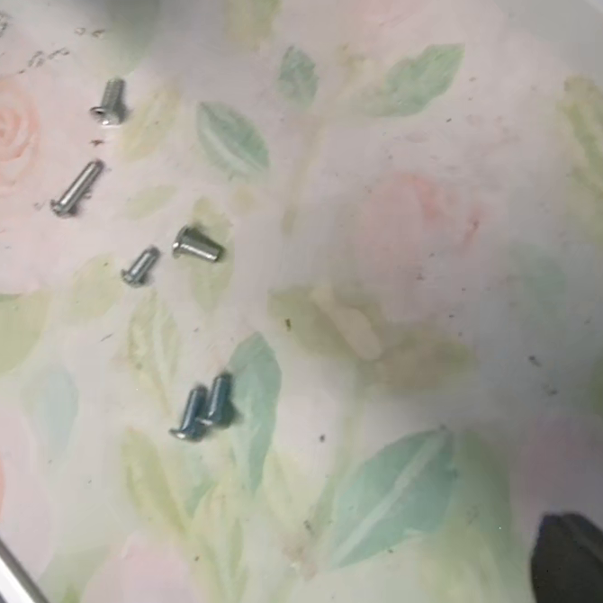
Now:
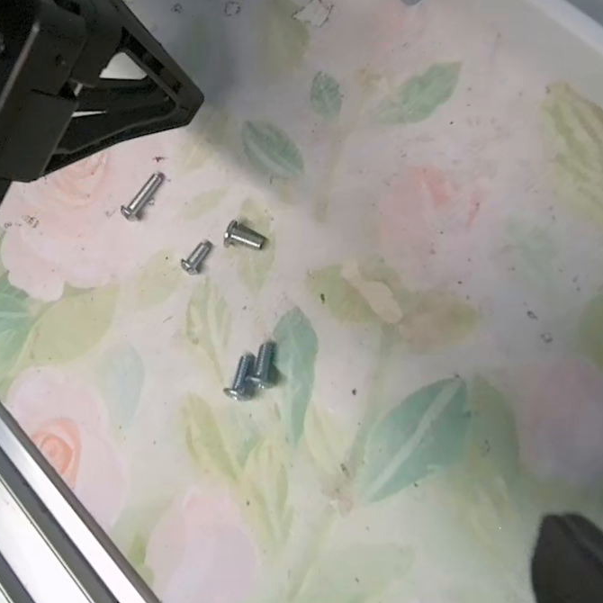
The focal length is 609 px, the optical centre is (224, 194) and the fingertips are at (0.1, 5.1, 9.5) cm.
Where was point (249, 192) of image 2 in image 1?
[203, 191]
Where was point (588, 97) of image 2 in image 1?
out of view
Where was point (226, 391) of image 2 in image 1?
[172, 432]
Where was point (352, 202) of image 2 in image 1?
[326, 210]
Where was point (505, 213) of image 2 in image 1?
[508, 236]
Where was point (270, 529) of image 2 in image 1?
[221, 591]
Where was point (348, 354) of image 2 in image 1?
[317, 393]
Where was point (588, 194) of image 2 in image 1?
out of view
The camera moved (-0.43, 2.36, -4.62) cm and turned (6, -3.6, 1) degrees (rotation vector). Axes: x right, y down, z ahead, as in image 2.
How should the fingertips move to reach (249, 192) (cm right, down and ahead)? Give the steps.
Same point in image 1: (203, 191)
Lens distortion: small
With the camera's turn undone = (203, 191) rotated by (-6, 3.6, -1) degrees = (242, 255)
Shift in y = 255 − 192 = 63 px
Pixels from centre = 255 − 194 = 61 px
Depth = (focal length × move down − pixels from centre × move ahead) ÷ shift = (609 × 2.36 − 61 × (-4.62)) ÷ 63 = (1437.24 − (-281.82)) ÷ 63 = 1719.06 ÷ 63 = 27.3 cm
Right of the camera = (x − centre x) × depth ÷ focal length = (249 − 224) × 27.3 ÷ 609 = 1.1 cm
Down from the camera = (y − centre y) × depth ÷ focal length = (192 − 194) × 27.3 ÷ 609 = -0.1 cm
Offset = (right, down, depth) − fingertips = (1.1, -0.1, 27.3) − (0.1, 5.1, 9.5) = (1.0, -5.2, 17.8) cm
Between the fingers? no
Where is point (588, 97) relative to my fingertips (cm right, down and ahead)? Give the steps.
Same point in image 1: out of view, so can't triangulate
Estimated depth ≈ 21.9 cm
Right of the camera ≈ 13.1 cm
Down from the camera ≈ -3.3 cm
Offset = (right, down, depth) − fingertips = (13.1, -3.3, 21.9) − (0.1, 5.1, 9.5) = (13.0, -8.4, 12.4) cm
Between the fingers? no
